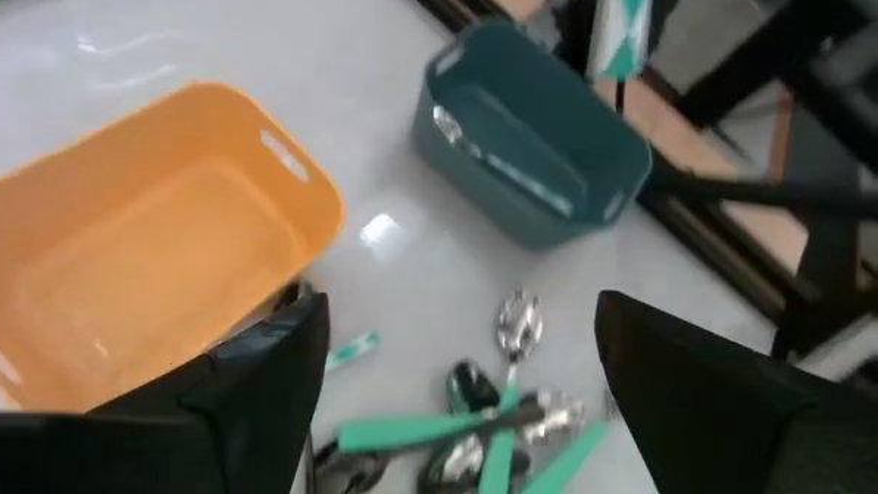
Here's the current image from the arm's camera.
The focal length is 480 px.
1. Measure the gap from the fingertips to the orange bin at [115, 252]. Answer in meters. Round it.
0.31 m.
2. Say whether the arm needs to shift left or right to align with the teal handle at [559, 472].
Right.
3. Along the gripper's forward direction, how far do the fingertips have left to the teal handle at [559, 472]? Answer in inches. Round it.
7 in.
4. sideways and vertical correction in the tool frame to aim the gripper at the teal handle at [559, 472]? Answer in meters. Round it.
0.10 m to the right, 0.23 m down.
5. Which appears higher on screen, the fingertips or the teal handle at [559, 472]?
The fingertips.
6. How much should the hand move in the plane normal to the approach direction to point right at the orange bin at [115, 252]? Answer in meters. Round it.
0.22 m to the left, 0.07 m down.
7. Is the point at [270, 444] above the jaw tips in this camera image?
No.
